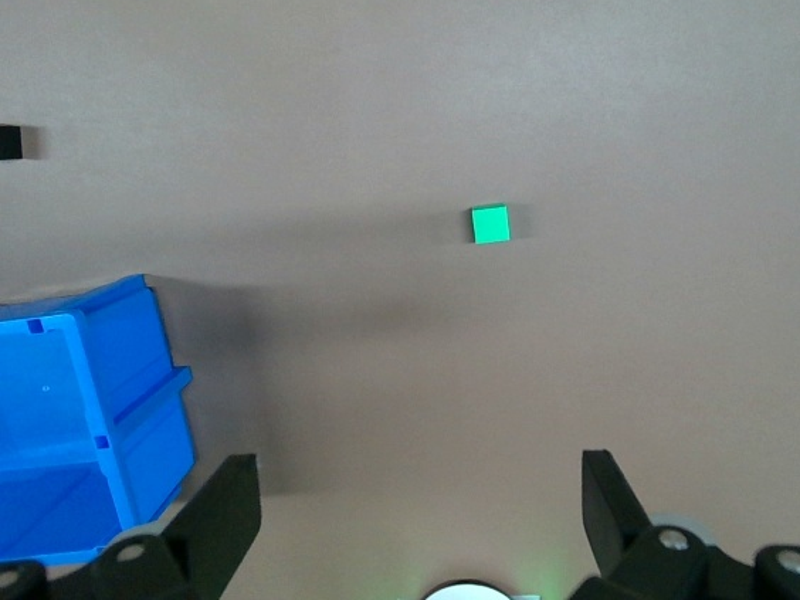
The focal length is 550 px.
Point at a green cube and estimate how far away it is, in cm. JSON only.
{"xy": [490, 217], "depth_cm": 55.9}
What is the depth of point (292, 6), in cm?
54.2
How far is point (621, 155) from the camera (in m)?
0.566
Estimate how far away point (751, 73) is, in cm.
54.2
